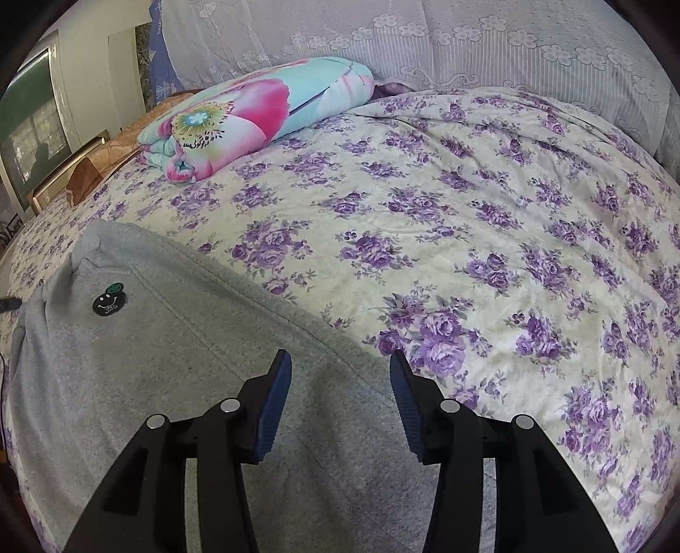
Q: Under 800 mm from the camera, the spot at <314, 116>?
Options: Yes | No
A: Yes
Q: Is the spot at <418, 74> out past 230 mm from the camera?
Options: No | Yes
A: Yes
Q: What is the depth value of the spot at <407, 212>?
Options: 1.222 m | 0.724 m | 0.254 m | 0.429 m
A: 0.254 m
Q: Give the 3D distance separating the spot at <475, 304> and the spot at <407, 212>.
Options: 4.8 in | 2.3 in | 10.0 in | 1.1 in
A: 4.8 in
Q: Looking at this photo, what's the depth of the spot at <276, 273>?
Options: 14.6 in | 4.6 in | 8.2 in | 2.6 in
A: 8.2 in
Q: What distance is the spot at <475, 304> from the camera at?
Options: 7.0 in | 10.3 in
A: 7.0 in
